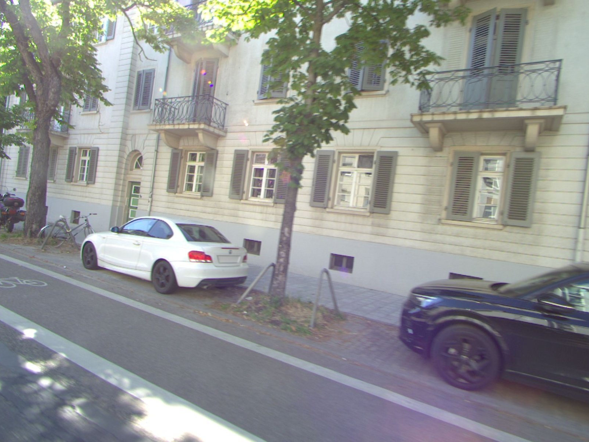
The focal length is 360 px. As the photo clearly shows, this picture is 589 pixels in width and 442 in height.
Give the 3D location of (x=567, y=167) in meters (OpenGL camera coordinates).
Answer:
(6.04, 1.13, -7.98)

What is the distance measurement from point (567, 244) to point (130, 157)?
52.9 ft

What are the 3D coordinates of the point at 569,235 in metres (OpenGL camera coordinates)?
(6.00, -0.31, -7.85)

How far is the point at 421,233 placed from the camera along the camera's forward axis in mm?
9466

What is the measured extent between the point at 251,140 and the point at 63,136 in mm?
11579

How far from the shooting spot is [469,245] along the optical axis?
8.86 m

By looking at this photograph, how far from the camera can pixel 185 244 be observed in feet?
22.1

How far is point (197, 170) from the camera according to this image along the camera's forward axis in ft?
46.5

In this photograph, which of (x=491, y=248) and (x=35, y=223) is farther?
(x=35, y=223)

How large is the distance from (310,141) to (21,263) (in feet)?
22.4

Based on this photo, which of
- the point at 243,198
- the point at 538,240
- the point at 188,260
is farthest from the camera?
the point at 243,198

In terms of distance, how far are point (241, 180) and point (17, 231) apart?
27.3 ft

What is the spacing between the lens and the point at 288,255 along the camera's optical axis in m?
6.32

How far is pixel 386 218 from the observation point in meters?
9.97

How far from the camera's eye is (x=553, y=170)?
8088 millimetres

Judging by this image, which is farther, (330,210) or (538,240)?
(330,210)

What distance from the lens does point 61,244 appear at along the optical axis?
35.9 feet

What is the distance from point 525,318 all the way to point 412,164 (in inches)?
254

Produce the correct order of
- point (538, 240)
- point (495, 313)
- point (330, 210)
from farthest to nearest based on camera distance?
1. point (330, 210)
2. point (538, 240)
3. point (495, 313)

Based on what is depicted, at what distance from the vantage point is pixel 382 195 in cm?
999

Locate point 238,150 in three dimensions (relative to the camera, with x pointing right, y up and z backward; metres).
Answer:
(-1.96, 2.38, -12.78)

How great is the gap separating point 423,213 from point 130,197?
509 inches

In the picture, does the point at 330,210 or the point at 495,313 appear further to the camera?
the point at 330,210
